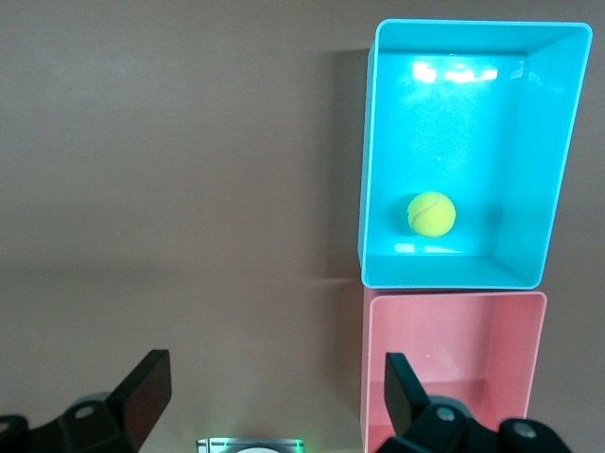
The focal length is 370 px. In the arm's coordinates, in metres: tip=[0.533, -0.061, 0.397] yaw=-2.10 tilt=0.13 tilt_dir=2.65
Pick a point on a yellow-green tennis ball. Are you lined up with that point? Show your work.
Yellow-green tennis ball: pixel (431, 211)
Where the gripper would land: (293, 204)
Error right in the image ≈ 0.189 m
Error up in the image ≈ -0.003 m
Image right, in the arm's axes = (cos(yaw), sin(yaw)) = (cos(-2.10), sin(-2.10)) = (-0.505, -0.863)
Image up, in the arm's axes = (-sin(yaw), cos(yaw)) = (0.863, -0.505)
Move = error right · image right + error up · image up = 0.189 · (-0.505, -0.863) + (-0.003) · (0.863, -0.505) = (-0.098, -0.162) m
Goal = tip + move = (0.533, -0.061) + (-0.098, -0.162) = (0.435, -0.223) m
Length of the move = √((-0.098)² + (-0.162)²) = 0.189 m
Lined up (within 0.02 m)? 0.189 ≥ 0.02, so no
